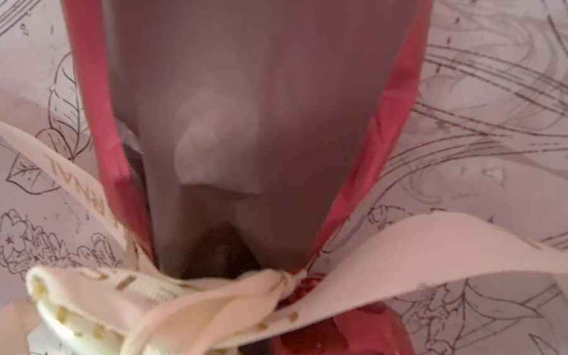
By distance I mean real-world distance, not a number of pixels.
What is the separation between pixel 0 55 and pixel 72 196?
7.4cm

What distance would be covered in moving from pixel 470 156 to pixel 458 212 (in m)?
0.02

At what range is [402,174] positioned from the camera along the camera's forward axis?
0.455ft

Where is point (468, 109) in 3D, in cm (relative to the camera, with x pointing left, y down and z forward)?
(-5.5, -1.9, 13.3)

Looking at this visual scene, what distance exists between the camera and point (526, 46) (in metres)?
0.13

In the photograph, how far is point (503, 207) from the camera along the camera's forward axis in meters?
0.13

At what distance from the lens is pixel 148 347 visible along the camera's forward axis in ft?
0.27

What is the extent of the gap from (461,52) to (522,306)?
0.238 ft

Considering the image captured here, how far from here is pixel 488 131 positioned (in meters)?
0.13

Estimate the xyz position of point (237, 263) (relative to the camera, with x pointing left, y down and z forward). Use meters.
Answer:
(0.012, 0.021, 0.109)

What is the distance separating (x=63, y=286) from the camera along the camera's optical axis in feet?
0.28

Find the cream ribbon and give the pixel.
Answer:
(443, 260)

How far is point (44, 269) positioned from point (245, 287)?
44 millimetres

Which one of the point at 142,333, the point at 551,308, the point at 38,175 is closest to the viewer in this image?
the point at 142,333

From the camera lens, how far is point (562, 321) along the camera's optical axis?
12.7 cm

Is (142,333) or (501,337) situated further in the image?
(501,337)

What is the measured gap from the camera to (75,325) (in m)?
0.09

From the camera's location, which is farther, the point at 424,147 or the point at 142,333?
the point at 424,147
